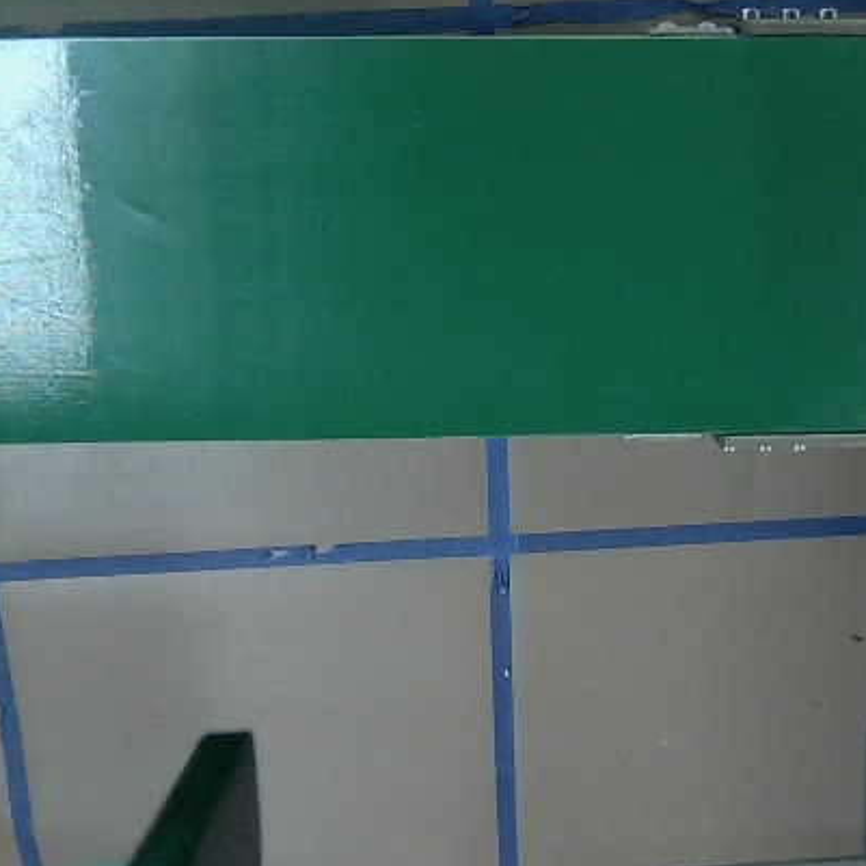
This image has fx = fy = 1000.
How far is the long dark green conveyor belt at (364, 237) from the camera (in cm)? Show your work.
True size ≈ 14.6 cm
Edges: (363, 40), (366, 436)
Apparent size = √((366 − 363)² + (436 − 40)²) = 396 px
Depth = focal length × true size / apparent size = 1000 × 14.6 / 396 = 36.9 cm
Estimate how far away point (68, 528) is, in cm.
47.2
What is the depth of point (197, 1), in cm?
41.6
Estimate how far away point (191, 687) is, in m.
0.496
